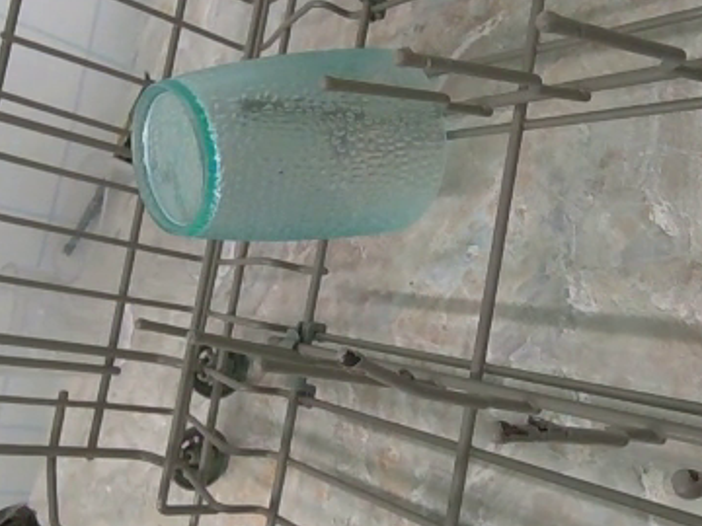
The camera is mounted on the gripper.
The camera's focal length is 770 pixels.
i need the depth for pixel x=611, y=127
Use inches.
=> Somewhere near 11.0 in.
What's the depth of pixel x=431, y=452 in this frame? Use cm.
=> 31.8 cm.
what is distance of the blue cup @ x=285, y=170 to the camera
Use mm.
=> Close to 259 mm.
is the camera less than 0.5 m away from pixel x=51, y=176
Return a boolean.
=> false
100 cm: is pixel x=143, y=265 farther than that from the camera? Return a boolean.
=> false
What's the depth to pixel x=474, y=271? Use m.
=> Looks like 0.321 m.
